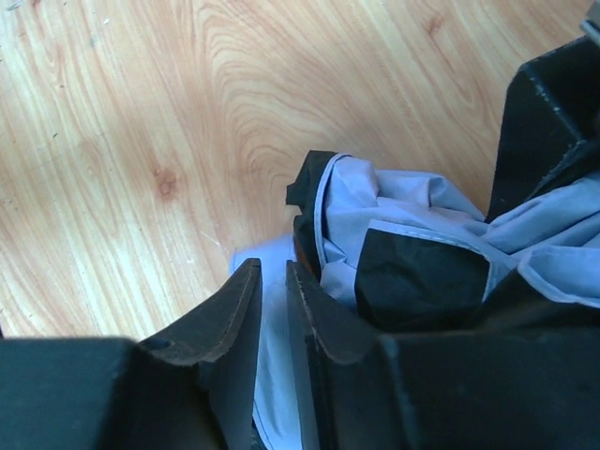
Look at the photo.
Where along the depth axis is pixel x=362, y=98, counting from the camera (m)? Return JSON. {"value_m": 0.180}
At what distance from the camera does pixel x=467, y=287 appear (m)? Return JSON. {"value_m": 0.101}
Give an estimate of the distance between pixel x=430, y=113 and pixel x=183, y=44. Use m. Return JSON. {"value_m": 0.123}
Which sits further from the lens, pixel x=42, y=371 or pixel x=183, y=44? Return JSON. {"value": "pixel x=183, y=44"}
